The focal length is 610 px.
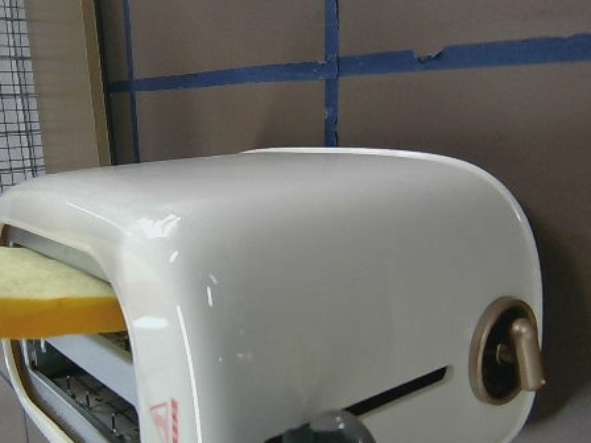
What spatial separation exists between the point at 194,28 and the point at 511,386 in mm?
321

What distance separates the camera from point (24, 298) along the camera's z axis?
18.8 centimetres

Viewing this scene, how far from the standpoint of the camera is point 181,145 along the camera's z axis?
1.536ft

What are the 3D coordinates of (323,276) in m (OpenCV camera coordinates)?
(0.008, 0.016, 0.181)

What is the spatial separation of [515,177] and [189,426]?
0.562 ft

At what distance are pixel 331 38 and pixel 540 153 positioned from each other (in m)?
0.132

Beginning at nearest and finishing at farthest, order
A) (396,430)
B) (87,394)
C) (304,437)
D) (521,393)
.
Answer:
(304,437) → (396,430) → (521,393) → (87,394)

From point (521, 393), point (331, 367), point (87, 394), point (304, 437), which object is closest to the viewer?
point (304, 437)

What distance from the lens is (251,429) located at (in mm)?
161

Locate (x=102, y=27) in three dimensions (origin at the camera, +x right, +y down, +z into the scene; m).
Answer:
(-0.170, -0.171, 0.542)

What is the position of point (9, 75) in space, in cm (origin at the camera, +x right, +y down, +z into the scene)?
(-32.7, -16.7, 69.7)

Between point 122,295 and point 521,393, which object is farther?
point 521,393

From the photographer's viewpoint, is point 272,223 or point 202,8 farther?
point 202,8

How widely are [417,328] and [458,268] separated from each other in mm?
30

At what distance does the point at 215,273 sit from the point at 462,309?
92 mm

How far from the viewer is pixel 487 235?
0.228 metres

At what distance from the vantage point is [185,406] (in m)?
0.165

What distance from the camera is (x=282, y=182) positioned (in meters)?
0.211

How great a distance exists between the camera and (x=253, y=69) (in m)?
0.386

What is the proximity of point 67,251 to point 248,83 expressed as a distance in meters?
0.193

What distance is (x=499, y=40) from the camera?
259 mm

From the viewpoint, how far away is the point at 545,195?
25.2 centimetres

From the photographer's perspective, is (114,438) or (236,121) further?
(236,121)
